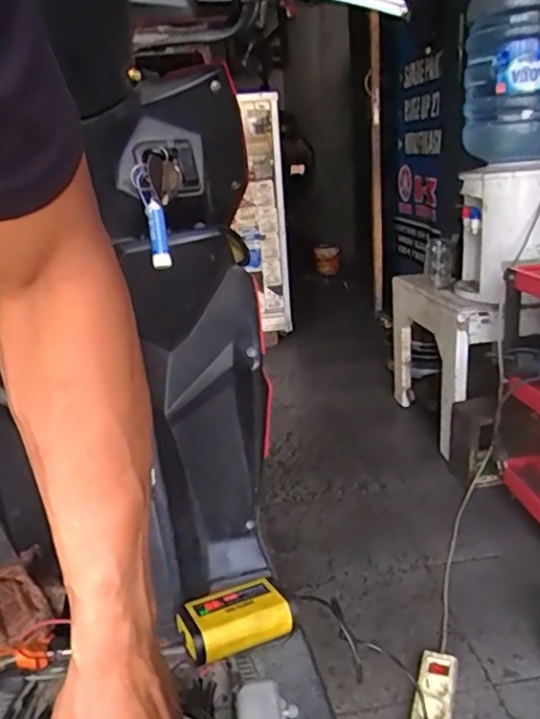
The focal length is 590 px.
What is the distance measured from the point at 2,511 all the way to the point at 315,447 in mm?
1079

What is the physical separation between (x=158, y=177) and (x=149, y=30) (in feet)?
0.445

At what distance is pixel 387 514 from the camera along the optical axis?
4.523ft

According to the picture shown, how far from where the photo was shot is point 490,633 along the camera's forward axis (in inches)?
39.66

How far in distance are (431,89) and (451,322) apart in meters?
1.343

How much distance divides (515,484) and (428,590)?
33.5 cm

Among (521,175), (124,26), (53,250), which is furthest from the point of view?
(521,175)

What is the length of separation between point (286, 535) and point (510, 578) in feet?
1.614

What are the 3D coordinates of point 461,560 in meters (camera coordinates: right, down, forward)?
(0.399, 0.418, 1.211)

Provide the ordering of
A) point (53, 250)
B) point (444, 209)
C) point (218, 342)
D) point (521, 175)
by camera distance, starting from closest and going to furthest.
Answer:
point (53, 250)
point (218, 342)
point (521, 175)
point (444, 209)

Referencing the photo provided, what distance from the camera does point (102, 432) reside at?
34.9cm

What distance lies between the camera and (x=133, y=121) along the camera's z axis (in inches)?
24.70

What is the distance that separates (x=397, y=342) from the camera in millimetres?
1916

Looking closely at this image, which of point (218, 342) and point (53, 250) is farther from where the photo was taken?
point (218, 342)

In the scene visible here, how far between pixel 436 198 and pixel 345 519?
1.583 metres

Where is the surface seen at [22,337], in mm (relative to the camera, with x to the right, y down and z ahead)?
(-142, -12, 348)

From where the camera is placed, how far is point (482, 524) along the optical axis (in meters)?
1.286

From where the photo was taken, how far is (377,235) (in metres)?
2.842

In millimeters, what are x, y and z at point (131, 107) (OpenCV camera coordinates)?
(-141, -256, 618)

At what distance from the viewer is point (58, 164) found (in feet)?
1.007

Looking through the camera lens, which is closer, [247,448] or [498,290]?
[247,448]

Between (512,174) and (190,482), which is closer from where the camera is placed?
(190,482)

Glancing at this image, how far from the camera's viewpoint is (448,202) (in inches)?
91.22
